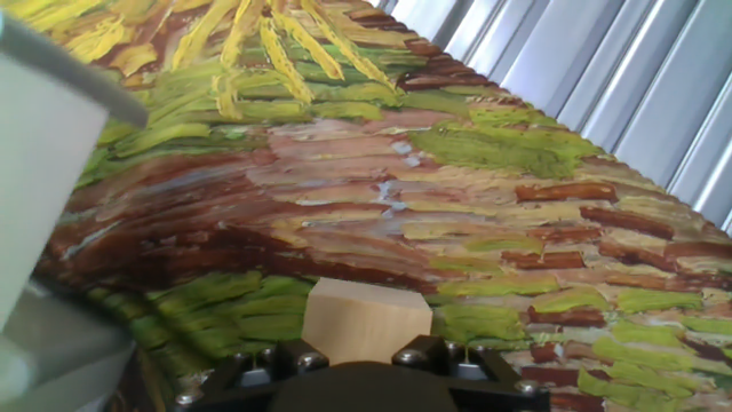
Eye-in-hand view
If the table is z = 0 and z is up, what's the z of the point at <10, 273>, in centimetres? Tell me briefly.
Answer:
Relative to the table, the height of the point at <10, 273> is 11.8 cm.
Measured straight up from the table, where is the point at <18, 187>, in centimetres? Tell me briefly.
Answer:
Relative to the table, the height of the point at <18, 187> is 13.6 cm.
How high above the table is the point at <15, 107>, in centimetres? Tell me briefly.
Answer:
Relative to the table, the height of the point at <15, 107> is 15.7 cm.
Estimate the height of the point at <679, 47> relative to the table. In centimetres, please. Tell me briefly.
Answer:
Relative to the table, the height of the point at <679, 47> is 0.0 cm.
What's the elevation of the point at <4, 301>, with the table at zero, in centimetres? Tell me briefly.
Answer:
The point at <4, 301> is 11.3 cm above the table.
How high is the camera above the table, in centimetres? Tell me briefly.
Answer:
The camera is 30.5 cm above the table.
